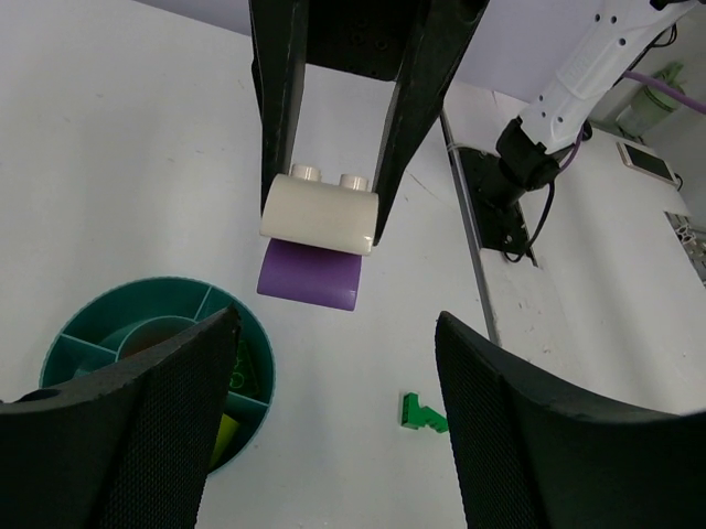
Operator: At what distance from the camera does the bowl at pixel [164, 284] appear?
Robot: about 33.1 centimeters
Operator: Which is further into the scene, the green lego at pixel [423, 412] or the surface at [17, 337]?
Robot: the green lego at pixel [423, 412]
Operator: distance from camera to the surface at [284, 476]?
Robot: about 37.3 centimeters
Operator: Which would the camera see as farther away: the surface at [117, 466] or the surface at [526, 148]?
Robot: the surface at [526, 148]
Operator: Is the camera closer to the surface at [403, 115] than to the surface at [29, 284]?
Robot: yes
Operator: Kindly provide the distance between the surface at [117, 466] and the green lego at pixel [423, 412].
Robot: about 39.5 centimeters
